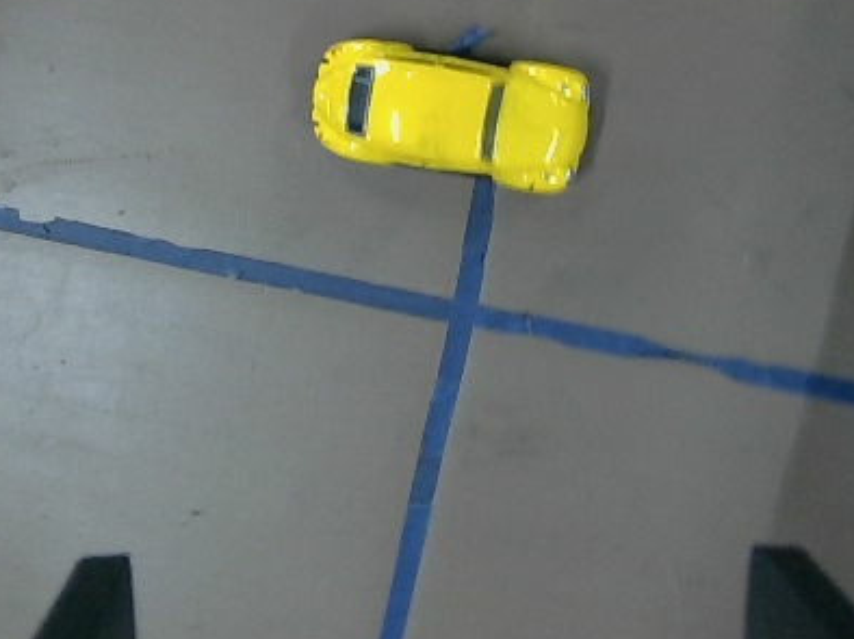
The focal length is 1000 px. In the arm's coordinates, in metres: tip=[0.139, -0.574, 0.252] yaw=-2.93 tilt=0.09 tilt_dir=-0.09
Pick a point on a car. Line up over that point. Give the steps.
Car: pixel (391, 102)
Where the gripper would land: (447, 311)
Error right in the picture ≈ -0.020 m
Error up in the picture ≈ 0.084 m
Picture right, in the arm's axes = (cos(yaw), sin(yaw)) = (cos(-2.93), sin(-2.93)) = (-0.978, -0.210)
Picture up, in the arm's axes = (-sin(yaw), cos(yaw)) = (0.210, -0.978)
Move = error right * picture right + error up * picture up = -0.020 * (-0.978, -0.210) + 0.084 * (0.210, -0.978) = (0.037, -0.078) m
New position = tip + move = (0.139, -0.574) + (0.037, -0.078) = (0.176, -0.652) m
Distance to move = sqrt(0.037^2 + (-0.078)^2) = 0.086 m
Lined up before moving (within 0.02 m)? 0.086 >= 0.02, so no
